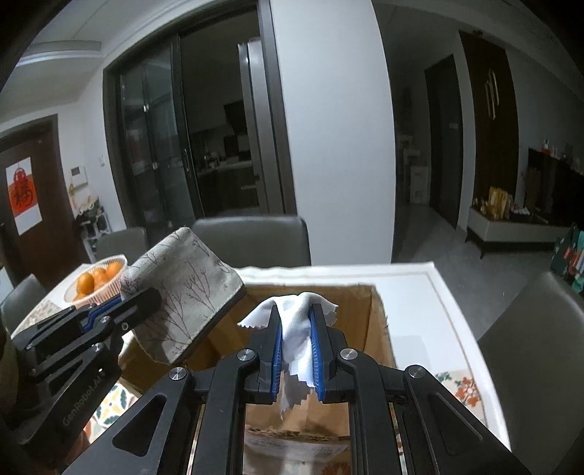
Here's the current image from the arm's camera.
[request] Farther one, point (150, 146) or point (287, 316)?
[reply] point (150, 146)
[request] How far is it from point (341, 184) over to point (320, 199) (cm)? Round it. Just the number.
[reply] 15
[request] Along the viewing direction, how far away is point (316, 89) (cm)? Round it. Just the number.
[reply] 96
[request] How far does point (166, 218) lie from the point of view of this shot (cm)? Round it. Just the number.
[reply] 163
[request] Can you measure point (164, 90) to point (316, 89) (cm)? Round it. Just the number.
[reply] 113
